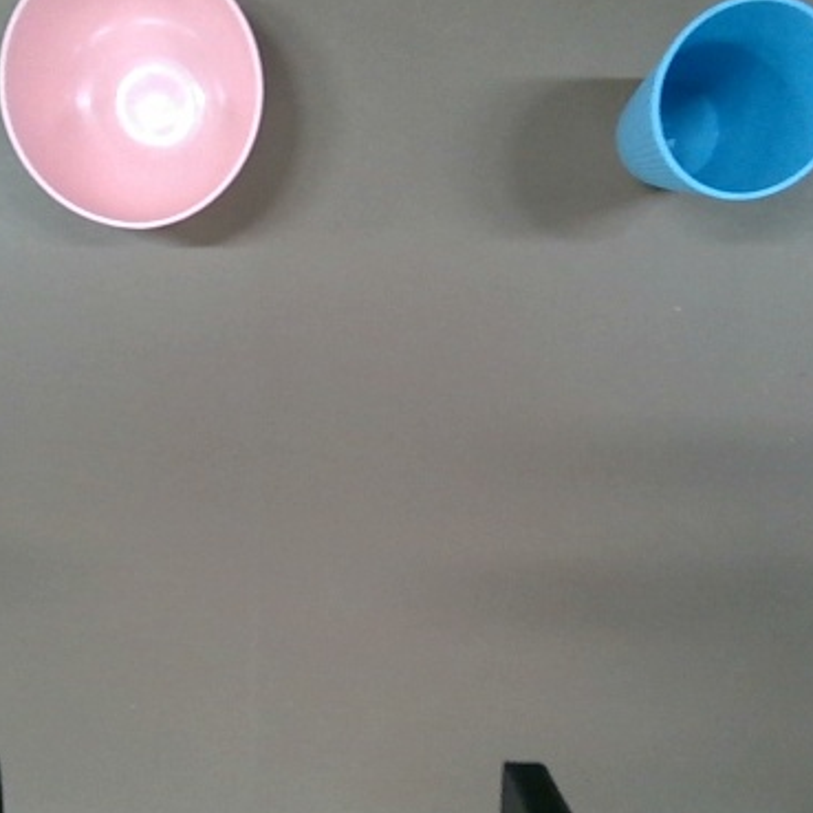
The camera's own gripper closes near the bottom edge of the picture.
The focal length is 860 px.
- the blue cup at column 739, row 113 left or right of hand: Right.
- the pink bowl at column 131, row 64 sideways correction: Left by 0.09 metres.
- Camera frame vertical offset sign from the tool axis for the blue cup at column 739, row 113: Up.
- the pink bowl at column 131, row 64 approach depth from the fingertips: 0.33 metres.
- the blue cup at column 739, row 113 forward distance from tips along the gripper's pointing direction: 0.30 metres.
